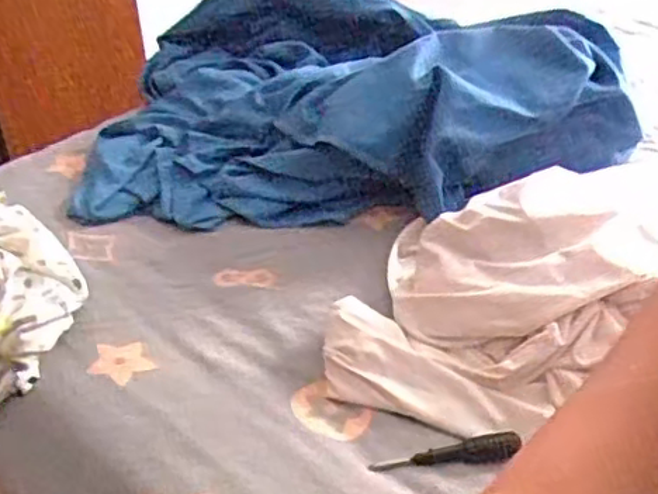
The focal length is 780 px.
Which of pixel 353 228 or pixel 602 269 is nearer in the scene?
pixel 602 269

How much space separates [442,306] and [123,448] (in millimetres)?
255

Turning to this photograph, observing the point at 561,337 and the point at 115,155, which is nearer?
the point at 561,337

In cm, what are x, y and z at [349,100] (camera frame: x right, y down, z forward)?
(1.9, -14.0, 75.2)

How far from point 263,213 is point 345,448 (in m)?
0.295

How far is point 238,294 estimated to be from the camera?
0.670 meters

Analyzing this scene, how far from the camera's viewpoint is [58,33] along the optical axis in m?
1.464

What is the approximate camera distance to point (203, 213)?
77.5 cm

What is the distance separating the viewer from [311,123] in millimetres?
779

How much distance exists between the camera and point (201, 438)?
1.786 ft

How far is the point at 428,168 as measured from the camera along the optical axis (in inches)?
29.49

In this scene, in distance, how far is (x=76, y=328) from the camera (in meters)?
0.632

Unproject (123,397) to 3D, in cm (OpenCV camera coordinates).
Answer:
(-15.0, 11.0, 56.9)

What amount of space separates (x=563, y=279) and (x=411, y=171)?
0.720ft

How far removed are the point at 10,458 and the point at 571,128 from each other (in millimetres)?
569

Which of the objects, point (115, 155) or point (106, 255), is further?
point (115, 155)

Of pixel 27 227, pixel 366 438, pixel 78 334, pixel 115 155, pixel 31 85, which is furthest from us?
pixel 31 85

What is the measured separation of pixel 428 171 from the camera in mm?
750

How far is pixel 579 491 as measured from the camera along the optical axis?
189mm

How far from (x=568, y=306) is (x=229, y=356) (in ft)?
0.850

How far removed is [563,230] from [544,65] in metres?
0.223

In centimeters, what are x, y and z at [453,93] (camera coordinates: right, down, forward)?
(11.6, -14.3, 73.4)

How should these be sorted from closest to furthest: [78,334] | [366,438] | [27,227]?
1. [366,438]
2. [78,334]
3. [27,227]
